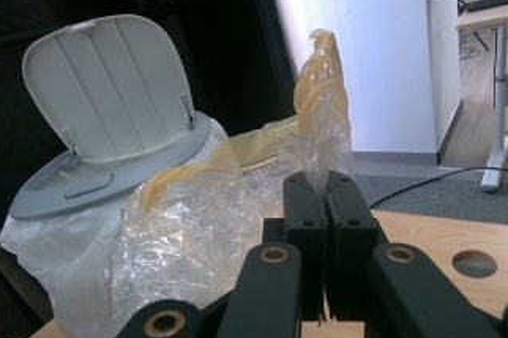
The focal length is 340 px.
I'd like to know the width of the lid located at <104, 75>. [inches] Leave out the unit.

6.6

